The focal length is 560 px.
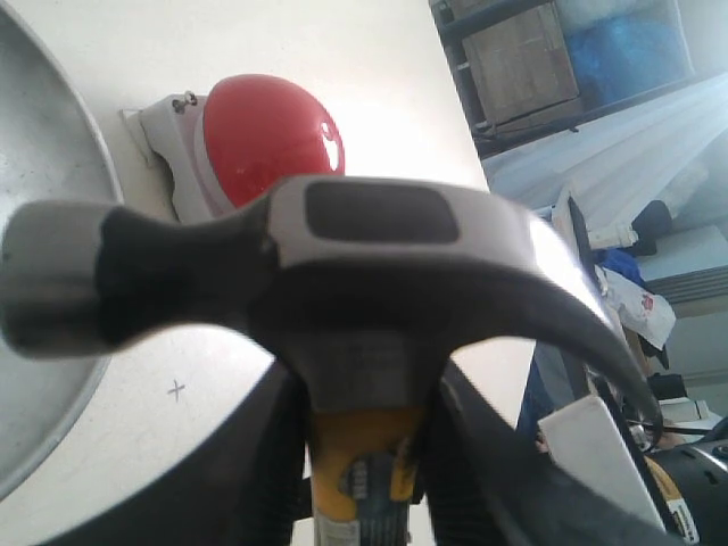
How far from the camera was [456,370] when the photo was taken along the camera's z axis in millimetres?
109

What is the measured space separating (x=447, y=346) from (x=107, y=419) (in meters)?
0.189

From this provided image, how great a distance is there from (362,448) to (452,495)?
0.017 metres

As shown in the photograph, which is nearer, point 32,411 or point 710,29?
point 32,411

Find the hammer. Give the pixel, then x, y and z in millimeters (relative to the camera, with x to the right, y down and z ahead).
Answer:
(341, 274), at (-3, 3, 70)

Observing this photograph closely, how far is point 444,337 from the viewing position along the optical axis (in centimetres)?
7.8

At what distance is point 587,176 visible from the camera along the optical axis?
5.948 ft

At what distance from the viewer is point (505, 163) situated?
1.945m

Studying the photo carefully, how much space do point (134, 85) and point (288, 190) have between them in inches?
9.32

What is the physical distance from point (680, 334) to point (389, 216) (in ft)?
12.069

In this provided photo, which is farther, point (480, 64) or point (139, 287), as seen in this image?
point (480, 64)

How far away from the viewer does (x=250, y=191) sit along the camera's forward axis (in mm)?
264

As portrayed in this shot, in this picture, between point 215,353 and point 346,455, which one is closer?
point 346,455

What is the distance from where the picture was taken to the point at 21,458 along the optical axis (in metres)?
0.177

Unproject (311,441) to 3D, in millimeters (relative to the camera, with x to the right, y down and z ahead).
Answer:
(-9, 35, 101)

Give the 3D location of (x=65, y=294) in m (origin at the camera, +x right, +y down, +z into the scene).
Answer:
(-0.038, 0.006, 0.072)

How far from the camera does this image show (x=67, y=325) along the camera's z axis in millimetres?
74

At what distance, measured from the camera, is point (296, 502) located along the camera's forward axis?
0.352 feet
